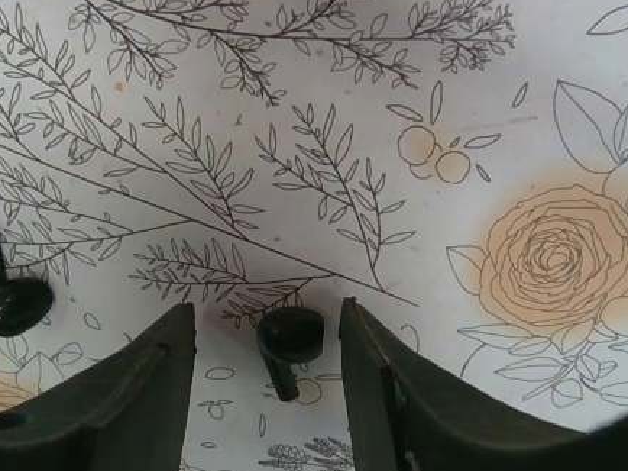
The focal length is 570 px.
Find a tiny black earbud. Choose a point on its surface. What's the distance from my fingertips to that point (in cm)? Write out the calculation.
Where the fingertips would meet: pixel (267, 317), depth ≈ 14.9 cm
Tiny black earbud: pixel (290, 332), depth ≈ 14.8 cm
Ahead = object depth - fingertip depth = 14.8 - 14.9 = -0.1 cm
Right of the fingertips ≈ 0.6 cm
Down from the fingertips ≈ 0.4 cm
Straight-line distance = √(ahead² + right² + down²) = √((-0.1)² + 0.6² + 0.4²) = 0.7 cm
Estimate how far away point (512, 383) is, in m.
0.16
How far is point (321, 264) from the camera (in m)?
0.15
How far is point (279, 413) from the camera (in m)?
0.17
